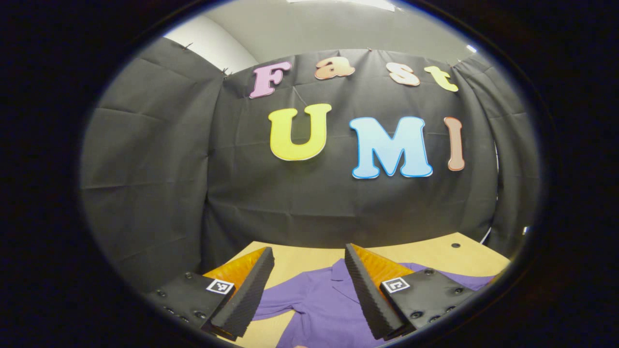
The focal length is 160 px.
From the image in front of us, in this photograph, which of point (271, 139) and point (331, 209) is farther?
point (271, 139)

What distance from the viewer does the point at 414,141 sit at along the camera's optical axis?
63.0 centimetres

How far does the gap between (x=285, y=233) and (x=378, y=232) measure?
1.632 ft

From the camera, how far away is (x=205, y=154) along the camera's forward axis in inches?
38.88

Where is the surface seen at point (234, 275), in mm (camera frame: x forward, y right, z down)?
(81, -55, 81)

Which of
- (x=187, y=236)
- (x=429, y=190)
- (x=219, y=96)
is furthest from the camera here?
(x=219, y=96)

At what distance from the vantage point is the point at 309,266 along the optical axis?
545 millimetres

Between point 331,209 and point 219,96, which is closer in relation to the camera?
point 331,209

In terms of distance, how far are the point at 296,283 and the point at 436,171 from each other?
2.868ft

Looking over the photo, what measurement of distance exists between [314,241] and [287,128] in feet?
2.37

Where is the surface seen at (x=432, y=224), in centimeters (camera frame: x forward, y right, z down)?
(62.4, 68.6, 29.9)

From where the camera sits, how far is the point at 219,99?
3.305 ft

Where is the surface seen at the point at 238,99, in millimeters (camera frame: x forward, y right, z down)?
(962, -545, -679)

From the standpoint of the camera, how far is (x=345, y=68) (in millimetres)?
786

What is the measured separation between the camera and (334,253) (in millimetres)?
651

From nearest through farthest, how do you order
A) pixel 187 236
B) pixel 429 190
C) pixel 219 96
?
pixel 429 190, pixel 187 236, pixel 219 96

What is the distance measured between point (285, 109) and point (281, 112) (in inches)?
1.33

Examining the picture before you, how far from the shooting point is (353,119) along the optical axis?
73.2cm

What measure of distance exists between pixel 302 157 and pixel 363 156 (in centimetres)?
31.1

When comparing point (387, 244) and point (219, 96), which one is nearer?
point (387, 244)

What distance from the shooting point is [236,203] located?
891mm

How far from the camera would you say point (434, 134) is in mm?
609

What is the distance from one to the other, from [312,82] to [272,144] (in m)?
0.54
